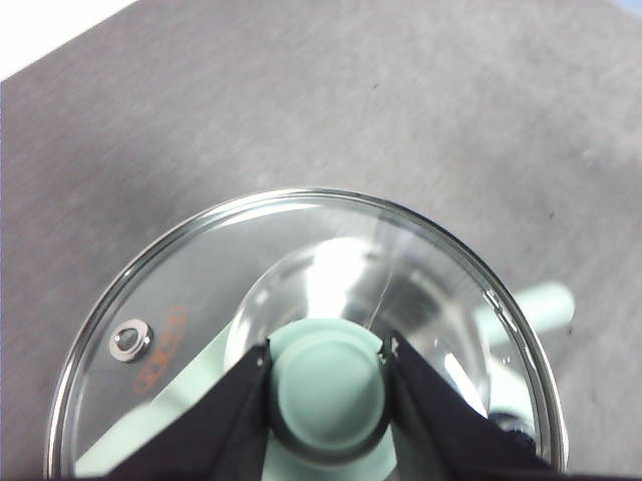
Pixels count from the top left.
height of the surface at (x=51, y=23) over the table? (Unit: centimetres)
2.9cm

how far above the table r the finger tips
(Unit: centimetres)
28.2cm

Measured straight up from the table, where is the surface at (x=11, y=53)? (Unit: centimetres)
2.3cm

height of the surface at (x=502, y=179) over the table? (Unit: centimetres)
0.0cm

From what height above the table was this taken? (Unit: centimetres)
40.6cm

